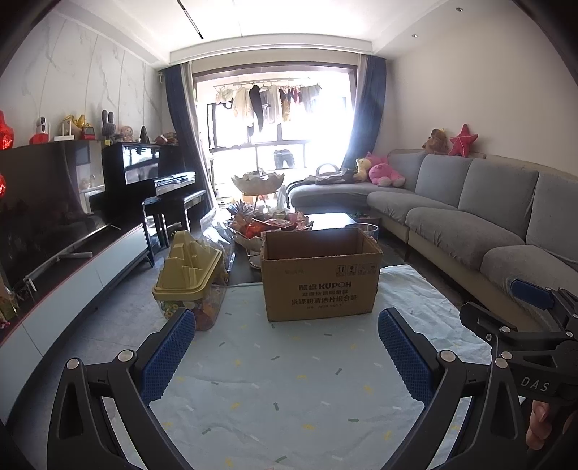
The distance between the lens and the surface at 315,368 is 0.332 m.
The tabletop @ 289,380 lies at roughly 0.313 m from the camera.
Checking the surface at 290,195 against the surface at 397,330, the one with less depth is the surface at 397,330.
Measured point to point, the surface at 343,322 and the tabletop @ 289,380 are 0.177 m apart.
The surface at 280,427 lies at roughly 0.231 m from the camera.
